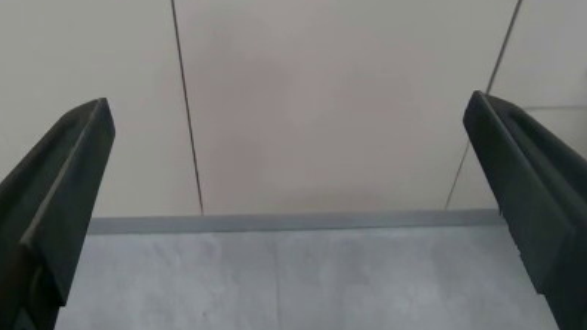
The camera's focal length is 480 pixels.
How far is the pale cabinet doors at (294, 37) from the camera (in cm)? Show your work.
Actual size ≈ 38.3 cm
Edge pixels: (182, 37), (501, 37)
Apparent size = 501 - 182 = 319 px
Depth = focal length × actual size / apparent size = 480 × 38.3 / 319 = 57.6 cm
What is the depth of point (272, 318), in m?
0.74
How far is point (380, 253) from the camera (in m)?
0.83
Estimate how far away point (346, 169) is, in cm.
71.1
